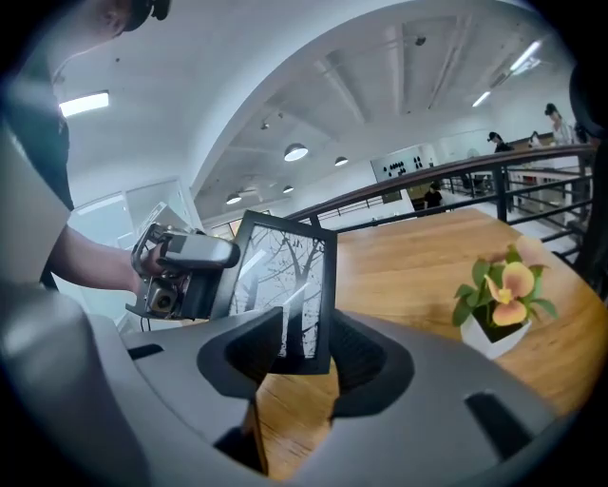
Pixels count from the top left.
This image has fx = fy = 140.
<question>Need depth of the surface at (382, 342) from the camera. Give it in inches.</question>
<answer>~2.2 in</answer>
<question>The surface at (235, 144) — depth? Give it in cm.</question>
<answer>~295.4 cm</answer>
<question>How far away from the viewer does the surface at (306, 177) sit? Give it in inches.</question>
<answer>~234.8 in</answer>
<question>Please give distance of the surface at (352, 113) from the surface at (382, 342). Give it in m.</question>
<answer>~5.108 m</answer>
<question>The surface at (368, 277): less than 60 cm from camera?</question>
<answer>Yep</answer>
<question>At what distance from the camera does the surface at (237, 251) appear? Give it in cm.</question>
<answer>~12.4 cm</answer>
